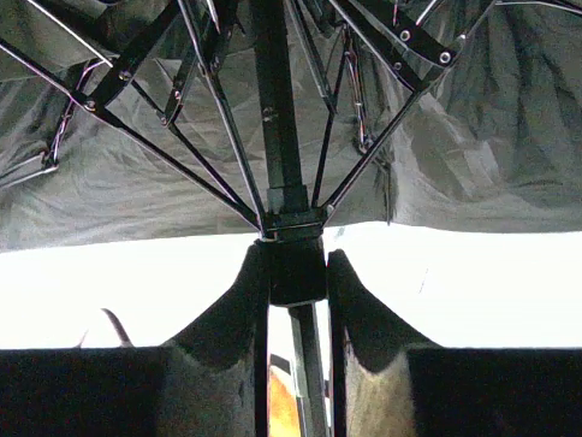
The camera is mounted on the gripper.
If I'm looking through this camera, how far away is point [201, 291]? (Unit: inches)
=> About 34.3 in from the camera.
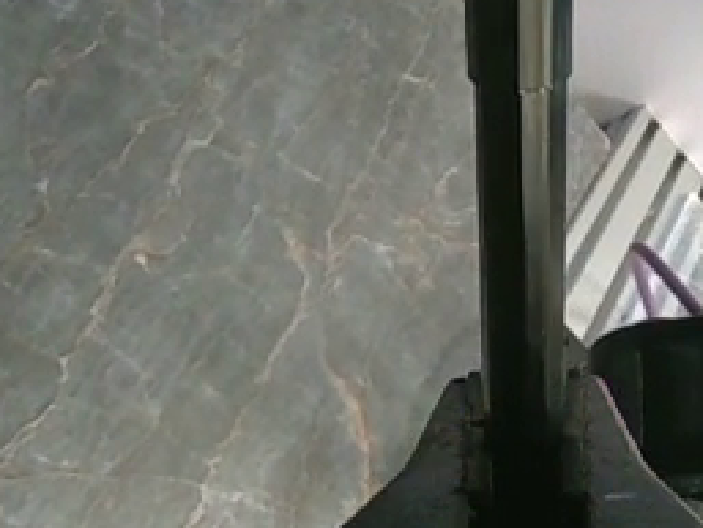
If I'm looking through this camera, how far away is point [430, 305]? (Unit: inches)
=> About 20.7 in from the camera.
